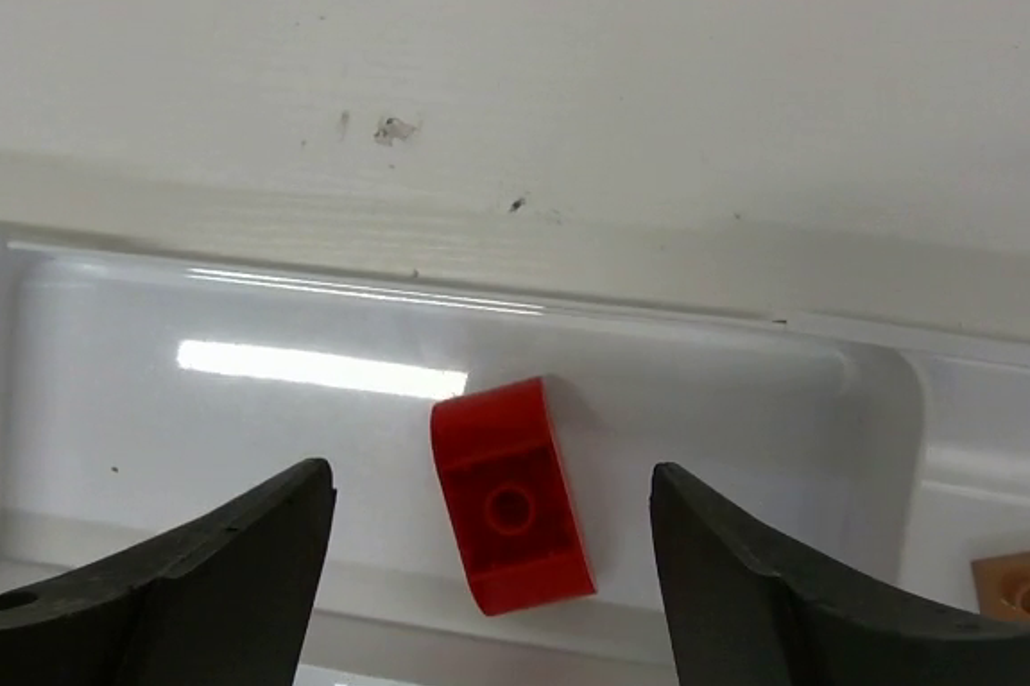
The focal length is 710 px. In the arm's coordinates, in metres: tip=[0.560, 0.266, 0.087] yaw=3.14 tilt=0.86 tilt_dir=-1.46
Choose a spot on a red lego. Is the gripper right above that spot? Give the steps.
Red lego: at (493, 437)
Where the gripper would land: (510, 459)
Offset right in the image ≈ -0.005 m
Offset up in the image ≈ 0.006 m
Image right, in the arm's axes = (cos(yaw), sin(yaw)) = (cos(3.14), sin(3.14)) = (-1.000, 0.002)
Image up, in the arm's axes = (-sin(yaw), cos(yaw)) = (-0.002, -1.000)
Move = offset right · image right + offset up · image up = -0.005 · (-1.000, 0.002) + 0.006 · (-0.002, -1.000) = (0.005, -0.006) m
Goal = tip + move = (0.560, 0.266) + (0.005, -0.006) = (0.565, 0.260) m
Length of the move = √(0.005² + (-0.006)²) = 0.008 m
Lined up (within 0.02 m)? 0.008 < 0.02, so yes
